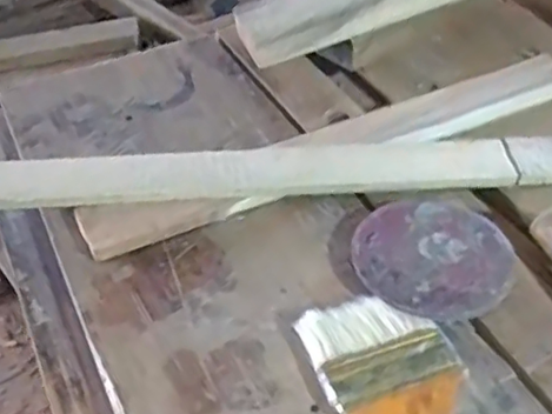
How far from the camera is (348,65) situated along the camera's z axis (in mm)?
614

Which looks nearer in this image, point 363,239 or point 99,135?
point 363,239

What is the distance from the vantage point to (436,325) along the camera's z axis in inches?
15.67

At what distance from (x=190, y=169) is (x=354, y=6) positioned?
0.205 m

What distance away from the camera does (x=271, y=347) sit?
400 millimetres

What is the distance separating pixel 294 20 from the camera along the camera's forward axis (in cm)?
56.6

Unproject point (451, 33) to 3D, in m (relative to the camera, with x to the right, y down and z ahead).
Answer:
(0.160, -0.158, 0.641)

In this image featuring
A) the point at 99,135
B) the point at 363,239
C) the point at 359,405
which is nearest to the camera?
the point at 359,405

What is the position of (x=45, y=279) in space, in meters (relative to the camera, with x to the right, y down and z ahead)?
(-0.152, 0.048, 0.455)

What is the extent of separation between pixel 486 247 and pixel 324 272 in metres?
0.101

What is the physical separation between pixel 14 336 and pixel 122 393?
1188 millimetres

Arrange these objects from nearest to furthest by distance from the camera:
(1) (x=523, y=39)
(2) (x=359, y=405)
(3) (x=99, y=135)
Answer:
(2) (x=359, y=405)
(3) (x=99, y=135)
(1) (x=523, y=39)

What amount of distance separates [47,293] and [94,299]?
0.041 m

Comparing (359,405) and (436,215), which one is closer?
(359,405)

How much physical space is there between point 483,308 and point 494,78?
24.6cm

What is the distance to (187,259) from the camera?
0.450 meters

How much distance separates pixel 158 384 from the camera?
0.385 meters

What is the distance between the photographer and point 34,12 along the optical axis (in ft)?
6.898

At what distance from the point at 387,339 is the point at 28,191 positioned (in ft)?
0.823

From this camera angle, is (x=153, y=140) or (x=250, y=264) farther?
(x=153, y=140)

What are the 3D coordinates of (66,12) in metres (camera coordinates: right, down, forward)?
(-0.667, -0.620, 2.174)

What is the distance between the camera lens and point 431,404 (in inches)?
14.25

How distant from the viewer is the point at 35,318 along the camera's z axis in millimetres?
436
